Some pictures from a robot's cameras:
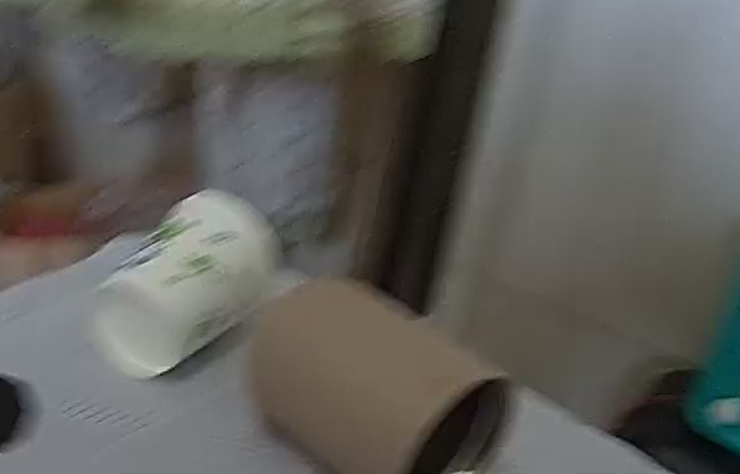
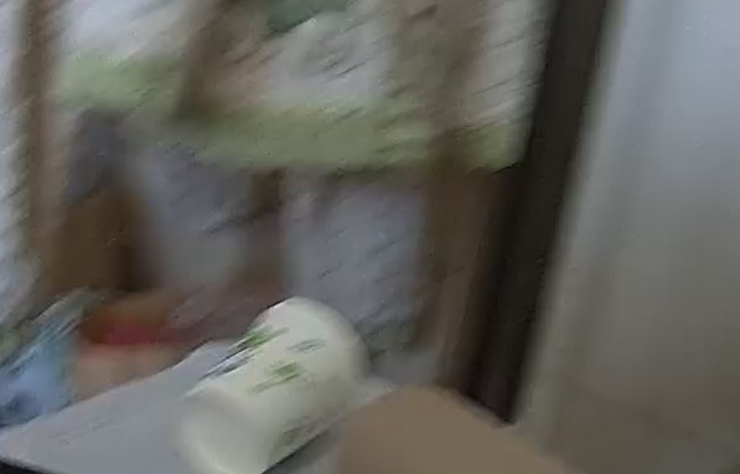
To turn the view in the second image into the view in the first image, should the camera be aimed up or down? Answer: down
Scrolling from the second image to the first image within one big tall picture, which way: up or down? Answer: down
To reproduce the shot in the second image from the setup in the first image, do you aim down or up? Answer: up
